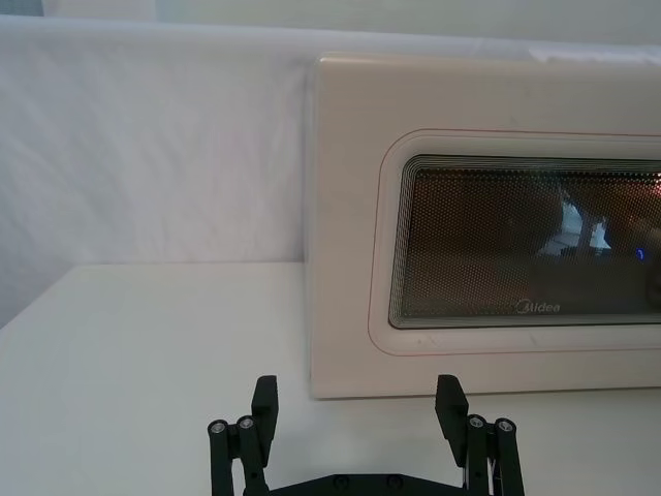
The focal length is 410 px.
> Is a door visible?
Yes
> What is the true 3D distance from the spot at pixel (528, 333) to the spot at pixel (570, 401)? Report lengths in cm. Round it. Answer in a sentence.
The distance from the spot at pixel (528, 333) to the spot at pixel (570, 401) is 8 cm.
